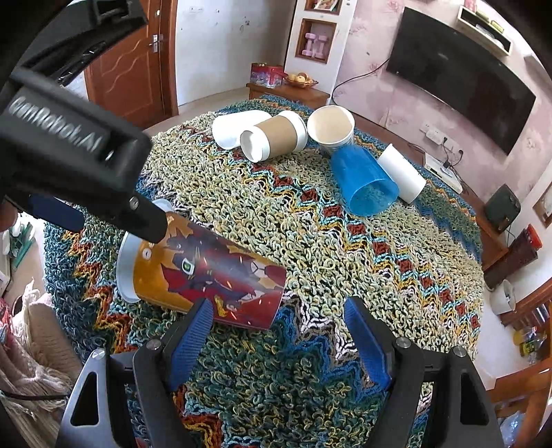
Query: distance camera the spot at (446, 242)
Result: 26.6 cm
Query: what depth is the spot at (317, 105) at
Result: 121.8 cm
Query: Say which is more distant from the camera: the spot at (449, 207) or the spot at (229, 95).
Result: The spot at (229, 95)
